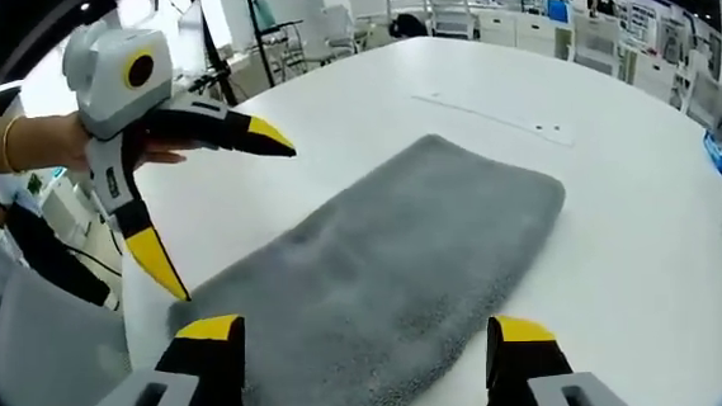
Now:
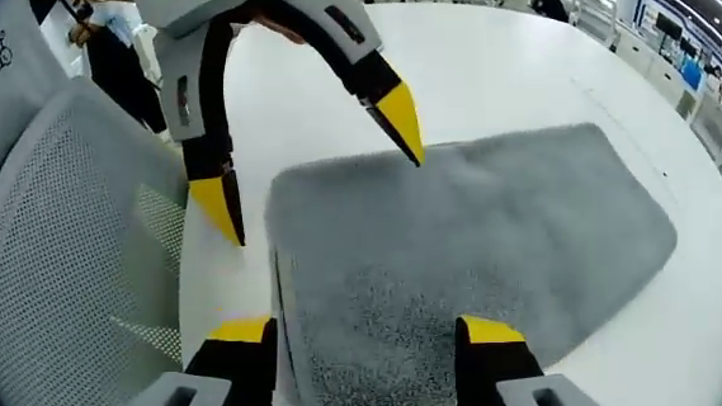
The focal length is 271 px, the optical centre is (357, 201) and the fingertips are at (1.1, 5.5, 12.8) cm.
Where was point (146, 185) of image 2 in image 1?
[99, 345]
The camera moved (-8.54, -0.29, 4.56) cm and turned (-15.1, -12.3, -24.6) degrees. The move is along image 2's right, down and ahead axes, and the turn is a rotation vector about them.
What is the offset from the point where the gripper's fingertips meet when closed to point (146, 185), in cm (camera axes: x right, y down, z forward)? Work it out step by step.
In image 1: (99, 345)
Lens distortion: too large to triangulate
Estimated depth ≈ 19.0 cm
Right of the camera ≈ -19.2 cm
Down from the camera ≈ -1.4 cm
Offset = (right, down, depth) - fingertips = (-19.2, -1.4, 19.0) - (1.1, 5.5, 12.8) = (-20.3, -6.9, 6.2) cm
If I closed now, would that point be between the fingertips? no
